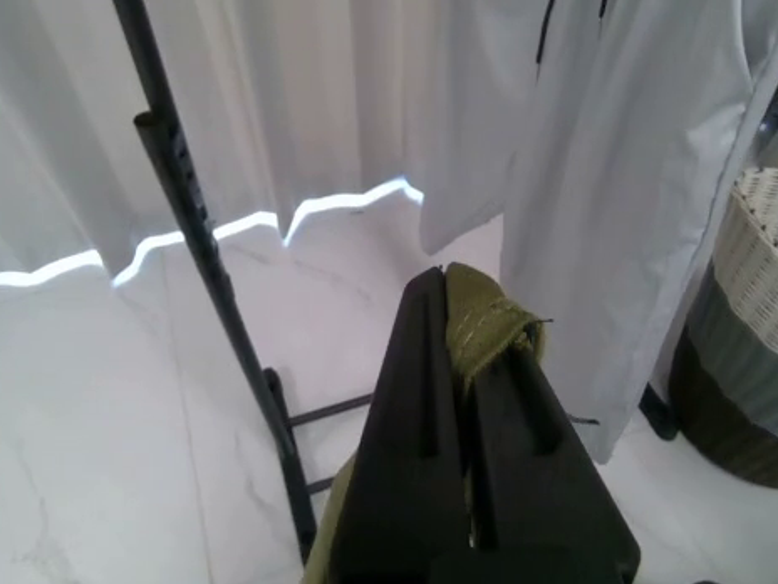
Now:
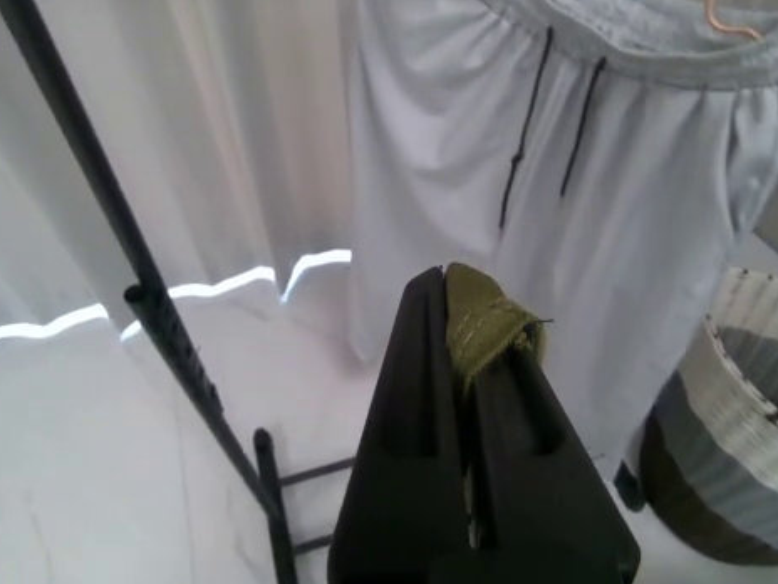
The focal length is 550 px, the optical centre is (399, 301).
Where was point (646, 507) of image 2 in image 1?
[679, 435]
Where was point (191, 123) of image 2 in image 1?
[188, 37]
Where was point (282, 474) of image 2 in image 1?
[292, 413]
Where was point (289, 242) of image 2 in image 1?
[291, 184]
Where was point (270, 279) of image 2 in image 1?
[271, 224]
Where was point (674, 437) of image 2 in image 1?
[712, 351]
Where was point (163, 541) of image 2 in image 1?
[167, 485]
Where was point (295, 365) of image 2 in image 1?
[302, 307]
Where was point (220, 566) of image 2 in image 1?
[230, 508]
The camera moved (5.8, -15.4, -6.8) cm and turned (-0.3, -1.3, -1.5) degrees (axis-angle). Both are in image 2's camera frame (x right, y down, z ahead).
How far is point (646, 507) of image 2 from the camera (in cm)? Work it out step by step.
Same point in image 1: (679, 435)
Lens distortion: small
Without the rotation = (679, 435) rotated by (0.3, 1.3, 1.5) degrees = (691, 441)
Parallax in y = 441 - 507 = -66 px
Pixels from centre = 441 - 301 = 140 px
Depth = (focal length * move down - pixels from centre * move ahead) / parallax = (550 * (-15.4) - 140 * (-6.8)) / (-66) = (-8470 - (-952)) / (-66) = -7518 / (-66) = 113.9 cm
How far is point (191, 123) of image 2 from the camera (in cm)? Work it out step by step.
Same point in image 1: (188, 37)
Lens distortion: small
Without the rotation = (188, 37) rotated by (0.3, 1.3, 1.5) degrees = (209, 30)
Parallax in y = 30 - 123 = -93 px
Pixels from centre = 30 - 301 = -271 px
Depth = (focal length * move down - pixels from centre * move ahead) / parallax = (550 * (-15.4) - (-271) * (-6.8)) / (-93) = (-8470 - 1842.8) / (-93) = -10312.8 / (-93) = 110.9 cm
